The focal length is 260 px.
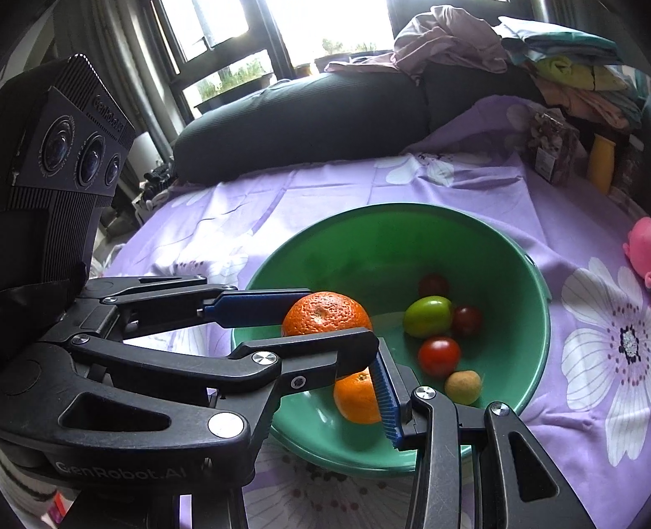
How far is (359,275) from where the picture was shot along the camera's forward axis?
0.254m

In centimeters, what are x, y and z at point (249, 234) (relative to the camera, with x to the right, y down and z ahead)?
(-11.0, -4.4, 36.2)

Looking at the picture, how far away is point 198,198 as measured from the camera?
602mm

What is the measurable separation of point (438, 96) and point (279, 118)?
0.369 m

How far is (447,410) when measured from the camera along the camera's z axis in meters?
0.064

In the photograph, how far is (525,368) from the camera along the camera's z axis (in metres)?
0.101

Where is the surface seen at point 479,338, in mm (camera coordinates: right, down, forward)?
(124, 58, 176)

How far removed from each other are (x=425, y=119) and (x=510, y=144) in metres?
0.189

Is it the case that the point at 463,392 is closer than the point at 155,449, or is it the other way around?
the point at 155,449

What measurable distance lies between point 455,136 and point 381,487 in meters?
0.549

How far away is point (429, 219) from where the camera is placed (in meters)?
0.206

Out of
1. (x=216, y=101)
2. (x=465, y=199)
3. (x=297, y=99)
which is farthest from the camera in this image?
(x=216, y=101)

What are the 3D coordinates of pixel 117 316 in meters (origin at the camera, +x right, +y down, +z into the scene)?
(-0.086, 0.020, 0.080)

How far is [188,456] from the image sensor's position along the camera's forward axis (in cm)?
3.0

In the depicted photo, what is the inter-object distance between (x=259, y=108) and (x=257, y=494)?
714 mm

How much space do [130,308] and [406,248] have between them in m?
0.219

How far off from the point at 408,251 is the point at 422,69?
0.476m

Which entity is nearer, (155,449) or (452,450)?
(155,449)

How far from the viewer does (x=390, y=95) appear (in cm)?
45.9

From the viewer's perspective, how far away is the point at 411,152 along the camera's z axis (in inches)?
19.21

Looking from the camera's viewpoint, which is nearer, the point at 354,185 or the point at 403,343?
the point at 403,343

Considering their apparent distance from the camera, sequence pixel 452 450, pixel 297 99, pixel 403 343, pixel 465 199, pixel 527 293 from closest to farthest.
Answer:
pixel 452 450 → pixel 527 293 → pixel 403 343 → pixel 465 199 → pixel 297 99

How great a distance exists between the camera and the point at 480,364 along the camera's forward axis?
6.31 inches
